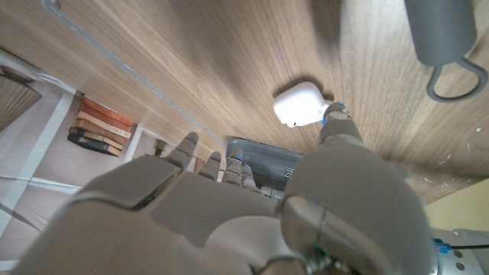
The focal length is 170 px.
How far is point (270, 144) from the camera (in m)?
0.367
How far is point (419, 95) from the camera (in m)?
0.159
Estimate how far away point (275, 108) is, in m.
0.206
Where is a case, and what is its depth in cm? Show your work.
Location: (300, 106)
Opposite edges: (279, 119), (321, 95)
Apparent size = √((321 - 279)² + (119 - 95)²) = 48 px
Actual size ≈ 5.3 cm
Distance from the camera = focal length · actual size / apparent size = 170 · 5.3 / 48 = 18.8 cm
